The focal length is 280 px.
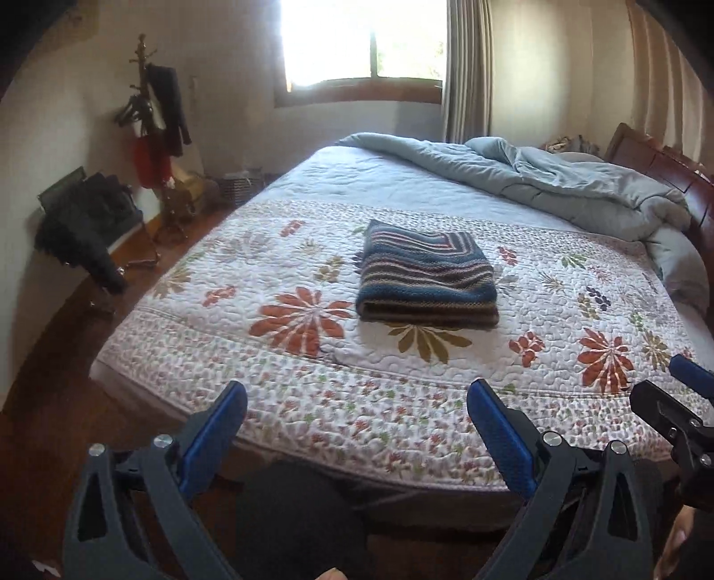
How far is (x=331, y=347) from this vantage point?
1.502ft

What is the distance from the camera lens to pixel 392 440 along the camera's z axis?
1.115 ft

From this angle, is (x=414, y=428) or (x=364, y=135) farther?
(x=364, y=135)

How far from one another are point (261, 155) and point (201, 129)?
775mm

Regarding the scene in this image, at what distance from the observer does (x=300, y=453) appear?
338 millimetres

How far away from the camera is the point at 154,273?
154.7 centimetres

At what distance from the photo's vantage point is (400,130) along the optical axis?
1.850m

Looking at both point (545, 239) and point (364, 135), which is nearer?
point (545, 239)

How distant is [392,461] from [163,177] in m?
2.370

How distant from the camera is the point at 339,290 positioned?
1.841ft

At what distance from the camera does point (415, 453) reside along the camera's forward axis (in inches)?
12.77

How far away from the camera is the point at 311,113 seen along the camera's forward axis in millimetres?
1876

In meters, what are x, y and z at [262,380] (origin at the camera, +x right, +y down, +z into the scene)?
(-0.153, 0.124, 0.413)

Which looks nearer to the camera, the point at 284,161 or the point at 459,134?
the point at 459,134

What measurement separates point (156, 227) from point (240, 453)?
2.356 metres

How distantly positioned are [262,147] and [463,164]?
6.292 ft

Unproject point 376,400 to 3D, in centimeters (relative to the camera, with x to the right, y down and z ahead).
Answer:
(2.9, 14.3, 38.7)

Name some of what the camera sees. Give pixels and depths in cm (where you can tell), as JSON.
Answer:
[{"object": "rumpled grey-blue duvet", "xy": [558, 179], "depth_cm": 79.1}, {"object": "striped knitted garment", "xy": [426, 277], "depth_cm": 48.7}, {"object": "flowered quilt", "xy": [286, 366], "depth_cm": 43.6}, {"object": "coat stand", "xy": [152, 128], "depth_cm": 125.4}, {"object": "dark wooden headboard", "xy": [661, 165]}]
